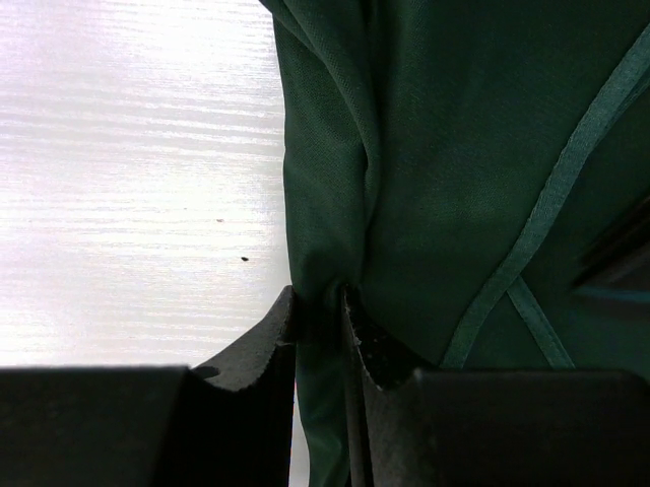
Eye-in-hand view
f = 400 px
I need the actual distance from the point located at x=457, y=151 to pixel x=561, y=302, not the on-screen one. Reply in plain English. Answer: A straight line from the point located at x=457, y=151 to pixel x=561, y=302 would be 74 millimeters long.
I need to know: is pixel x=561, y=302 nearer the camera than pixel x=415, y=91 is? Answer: No
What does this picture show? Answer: A dark two-fingered gripper is at the edge of a dark green piece of fabric with lighter green strips, lying on a pale surface.
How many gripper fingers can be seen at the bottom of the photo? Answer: Two
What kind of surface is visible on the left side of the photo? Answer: A whitish, wood-grained surface
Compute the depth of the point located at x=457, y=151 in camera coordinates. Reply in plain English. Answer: In this image, the depth of the point located at x=457, y=151 is roughly 138 millimeters.
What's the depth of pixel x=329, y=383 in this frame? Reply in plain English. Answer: The camera is separated from pixel x=329, y=383 by 157 millimeters.
